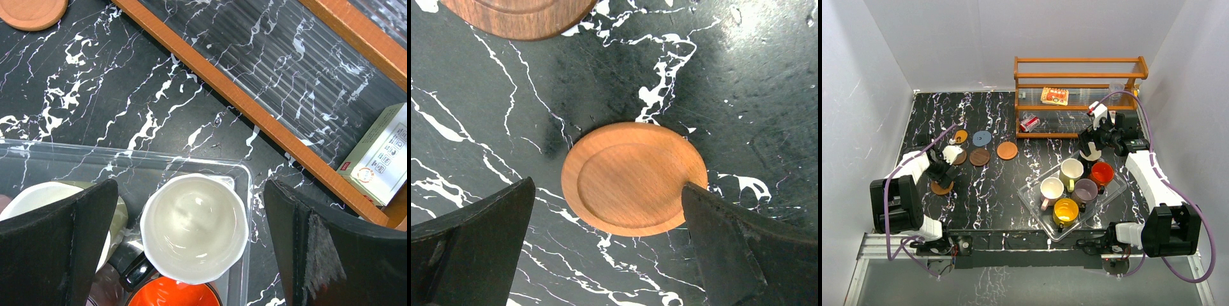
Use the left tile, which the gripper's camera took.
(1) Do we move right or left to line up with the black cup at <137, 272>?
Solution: left
